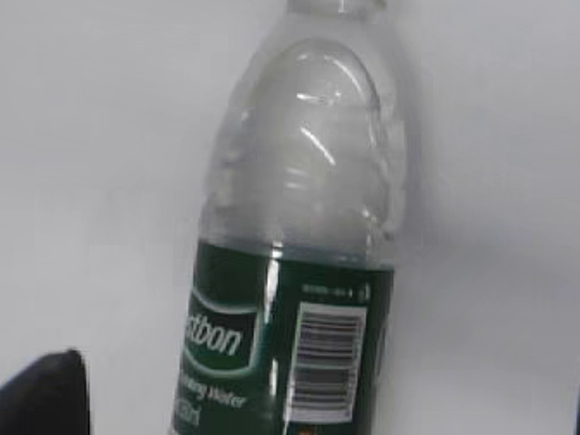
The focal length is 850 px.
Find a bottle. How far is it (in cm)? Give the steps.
Position in the image: (282, 354)
Edge pixels: (200, 228), (391, 254)
Span in pixels = √((391 − 200)² + (254 − 228)²) = 193 px
Physical span ≈ 5.5 cm
Depth = focal length × physical span / span in pixels = 850 × 5.5 / 193 = 24.2 cm
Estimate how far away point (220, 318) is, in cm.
22.8
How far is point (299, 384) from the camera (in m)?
0.222
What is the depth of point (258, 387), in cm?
22.2
